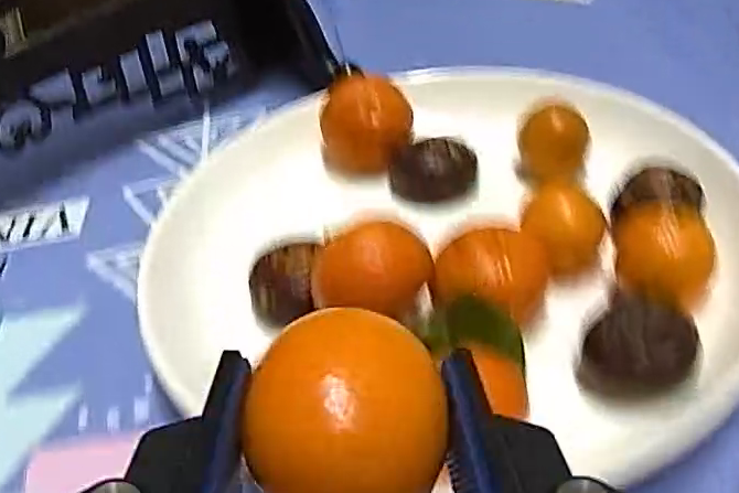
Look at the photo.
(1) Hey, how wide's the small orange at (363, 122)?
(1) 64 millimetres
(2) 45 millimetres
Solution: (2) 45 millimetres
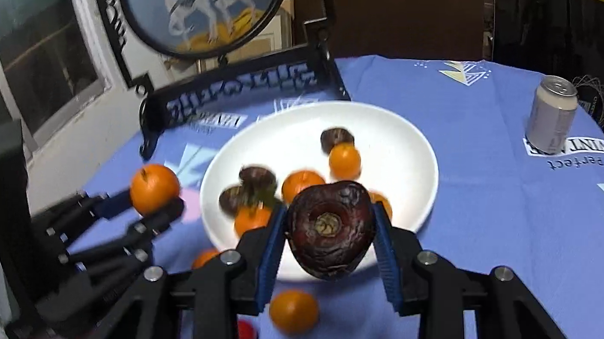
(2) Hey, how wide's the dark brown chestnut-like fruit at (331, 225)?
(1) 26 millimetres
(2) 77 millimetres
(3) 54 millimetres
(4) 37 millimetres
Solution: (4) 37 millimetres
